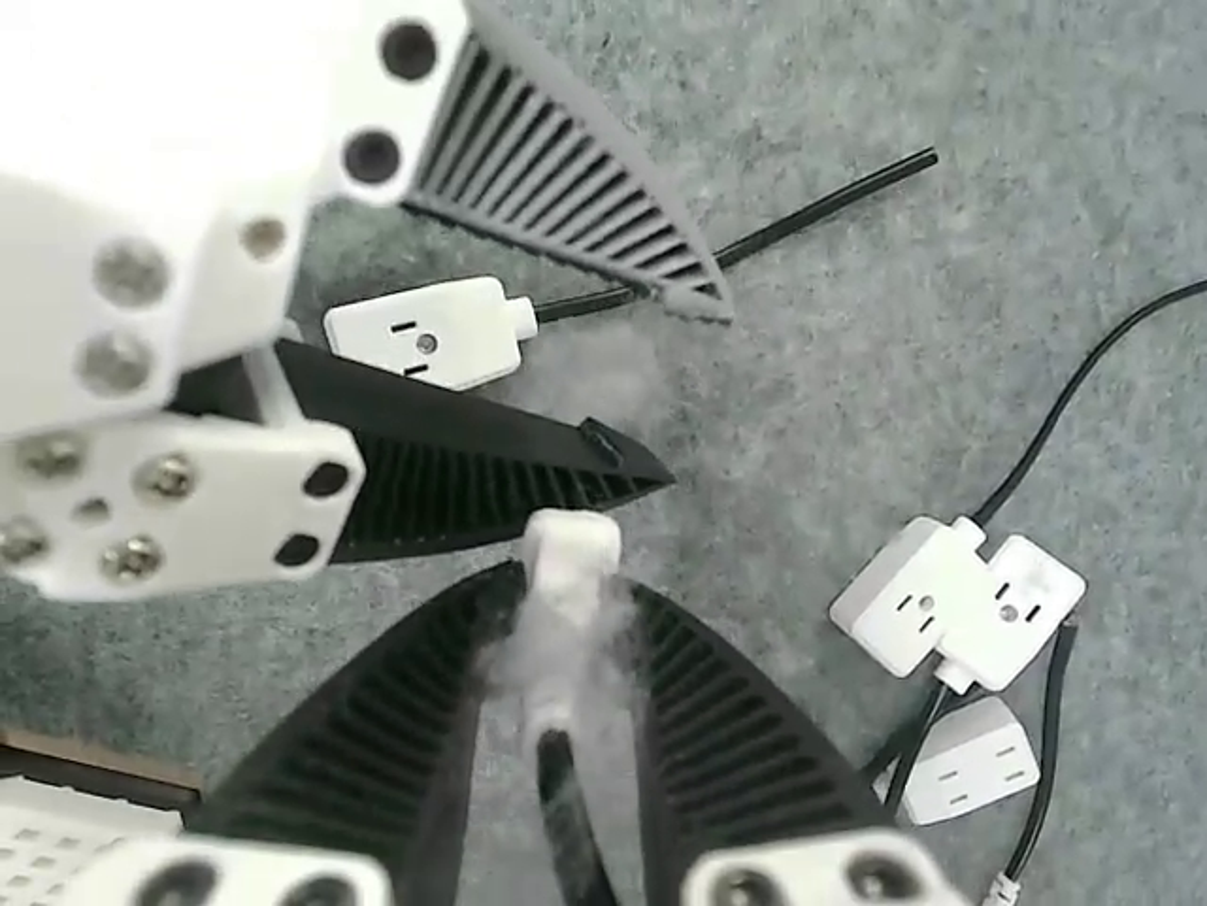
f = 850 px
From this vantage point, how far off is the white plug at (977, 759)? roughly 29.8 centimeters
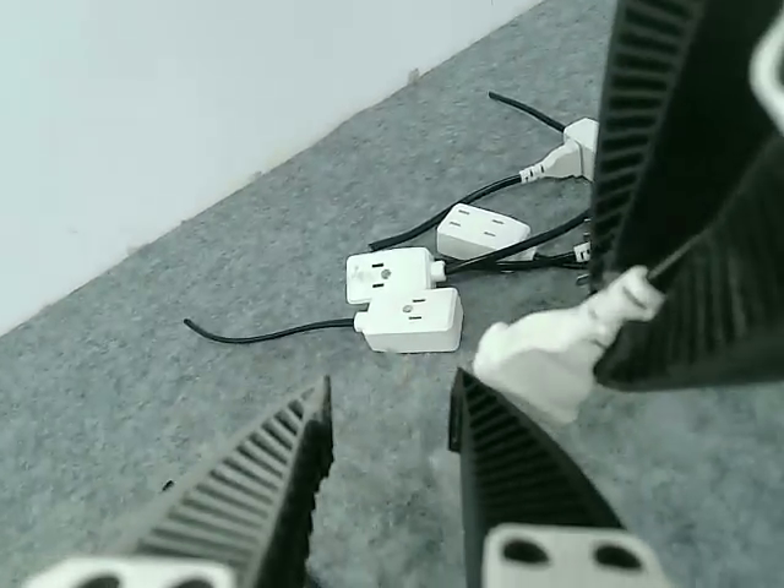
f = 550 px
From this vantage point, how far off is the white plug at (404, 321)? roughly 28.2 centimeters
